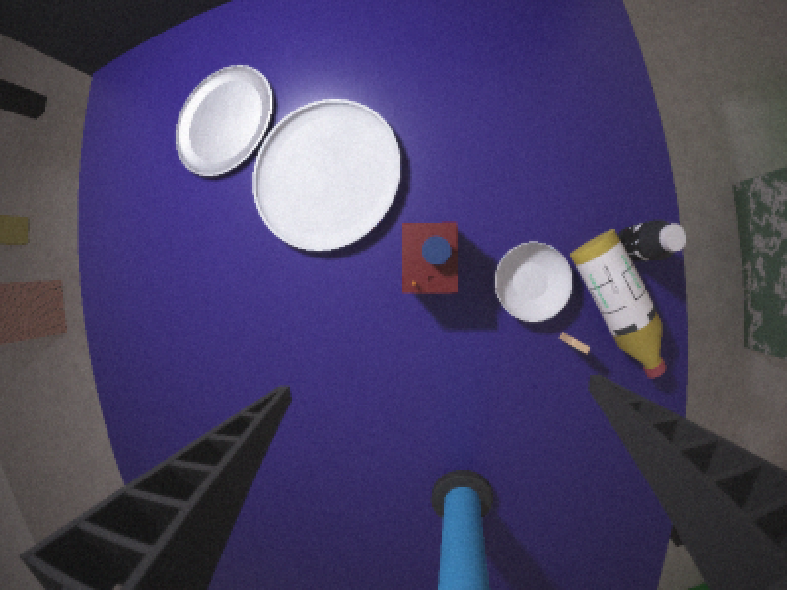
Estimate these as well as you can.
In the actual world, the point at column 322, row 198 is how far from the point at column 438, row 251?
20 cm.
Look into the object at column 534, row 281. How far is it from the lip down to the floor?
3 cm.
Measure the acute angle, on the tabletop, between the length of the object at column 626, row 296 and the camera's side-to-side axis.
58°.
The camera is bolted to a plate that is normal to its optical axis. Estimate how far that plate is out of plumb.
80°.
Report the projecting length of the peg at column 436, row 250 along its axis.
2 cm.
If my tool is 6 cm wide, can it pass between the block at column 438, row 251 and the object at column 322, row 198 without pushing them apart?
No.
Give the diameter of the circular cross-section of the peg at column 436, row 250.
3 cm.
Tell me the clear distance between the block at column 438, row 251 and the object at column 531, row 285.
5 cm.
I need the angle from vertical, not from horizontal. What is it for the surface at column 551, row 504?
90°.
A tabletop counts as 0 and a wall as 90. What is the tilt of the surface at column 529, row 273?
2°.
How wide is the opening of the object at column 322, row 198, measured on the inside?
21 cm.
